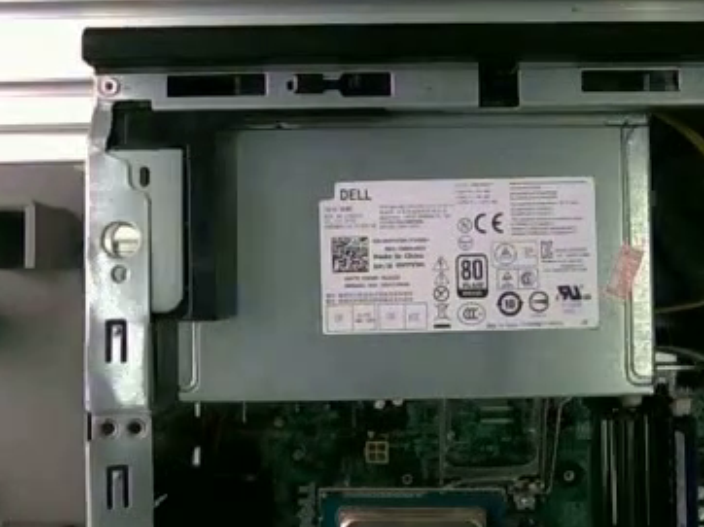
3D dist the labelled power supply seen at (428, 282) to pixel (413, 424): 15.6 cm
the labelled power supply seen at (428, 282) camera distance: 21.6 cm
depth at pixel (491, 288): 21.6 cm
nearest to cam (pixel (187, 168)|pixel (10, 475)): pixel (187, 168)
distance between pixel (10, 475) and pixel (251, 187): 23.7 cm
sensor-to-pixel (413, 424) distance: 35.5 cm
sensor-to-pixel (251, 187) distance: 21.7 cm
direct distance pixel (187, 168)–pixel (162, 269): 2.8 cm
